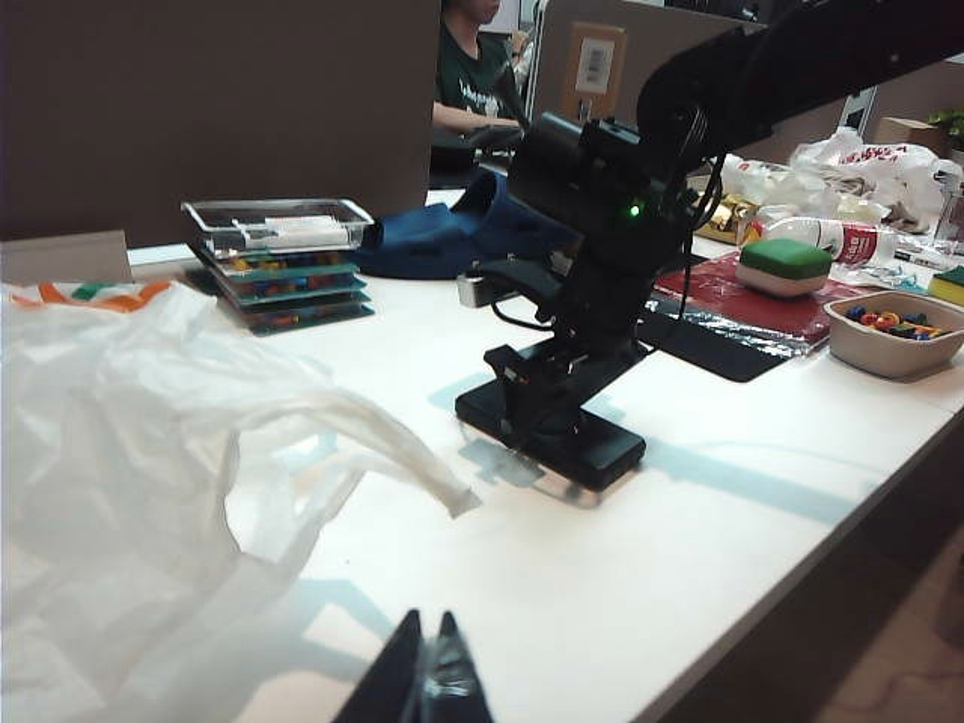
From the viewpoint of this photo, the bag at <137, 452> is two hundred fifty-four millimetres away.
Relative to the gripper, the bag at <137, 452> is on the left.
